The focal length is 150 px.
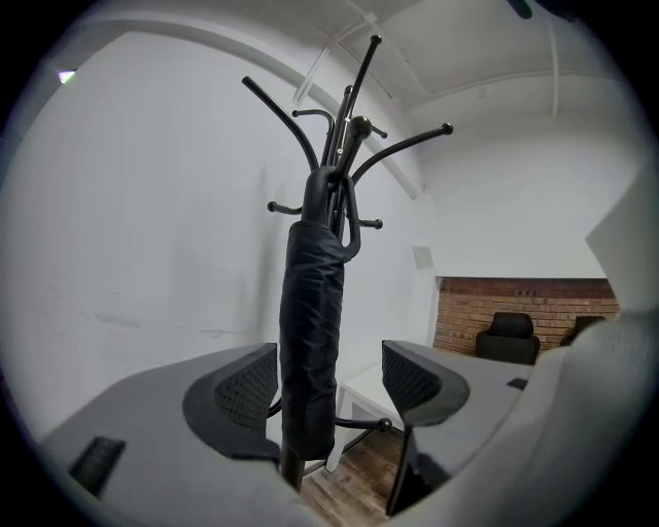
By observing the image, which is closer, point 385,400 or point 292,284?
point 292,284

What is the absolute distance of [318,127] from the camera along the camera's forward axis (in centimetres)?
63.3

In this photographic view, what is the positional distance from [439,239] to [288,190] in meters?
1.494

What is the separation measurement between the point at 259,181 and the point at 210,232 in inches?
9.01

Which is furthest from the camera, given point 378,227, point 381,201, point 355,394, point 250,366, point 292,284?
point 381,201

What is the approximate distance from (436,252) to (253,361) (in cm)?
169.9

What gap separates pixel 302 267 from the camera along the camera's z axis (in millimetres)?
130

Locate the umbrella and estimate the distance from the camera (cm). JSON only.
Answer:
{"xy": [312, 330], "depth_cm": 12.6}

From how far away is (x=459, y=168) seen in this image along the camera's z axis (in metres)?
1.252

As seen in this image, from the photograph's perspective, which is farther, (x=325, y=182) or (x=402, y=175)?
(x=402, y=175)

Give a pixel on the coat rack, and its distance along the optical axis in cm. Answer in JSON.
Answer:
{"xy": [350, 135], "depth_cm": 11.6}

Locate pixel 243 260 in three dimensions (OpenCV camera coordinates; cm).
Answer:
(-25.8, -0.7, 42.7)

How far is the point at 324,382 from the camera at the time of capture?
0.129m

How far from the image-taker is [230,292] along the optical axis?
39.9 centimetres

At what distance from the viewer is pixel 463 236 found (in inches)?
47.03

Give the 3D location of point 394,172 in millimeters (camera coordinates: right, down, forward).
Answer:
(545, -768, 1148)

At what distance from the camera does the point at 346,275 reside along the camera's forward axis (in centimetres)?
72.0

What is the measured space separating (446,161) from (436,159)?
0.138 m

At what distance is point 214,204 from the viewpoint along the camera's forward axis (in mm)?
371
